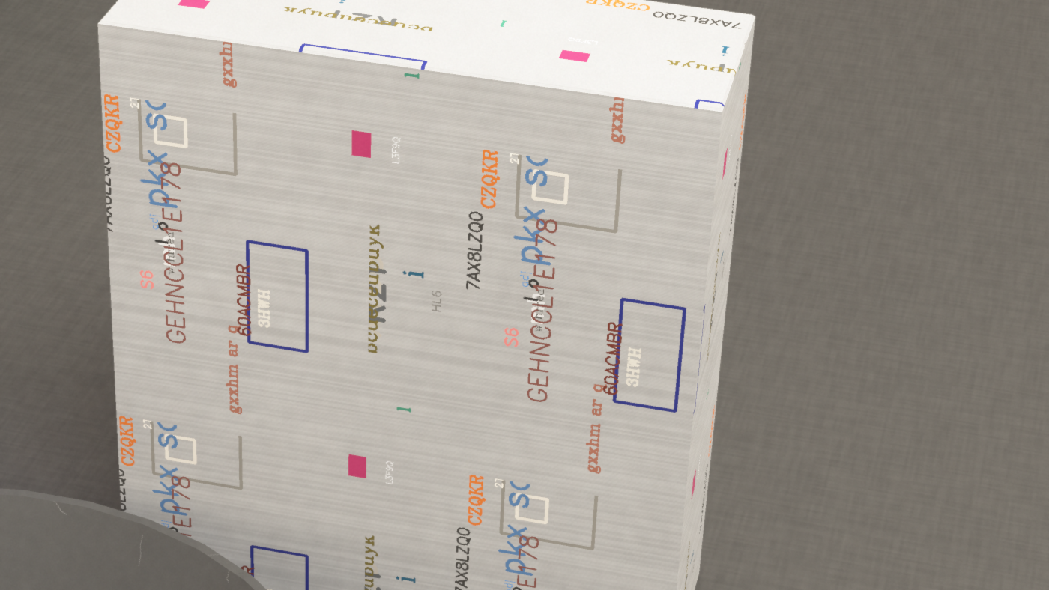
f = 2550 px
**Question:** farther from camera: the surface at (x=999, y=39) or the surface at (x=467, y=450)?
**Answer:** surface at (x=999, y=39)

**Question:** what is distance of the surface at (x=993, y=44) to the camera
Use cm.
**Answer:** 117.9

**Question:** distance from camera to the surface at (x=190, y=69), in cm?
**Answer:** 70.2

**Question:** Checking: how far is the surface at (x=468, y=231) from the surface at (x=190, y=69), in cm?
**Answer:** 8.9

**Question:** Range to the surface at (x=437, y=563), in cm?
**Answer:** 77.1

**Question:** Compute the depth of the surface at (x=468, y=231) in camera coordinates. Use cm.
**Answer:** 70.9

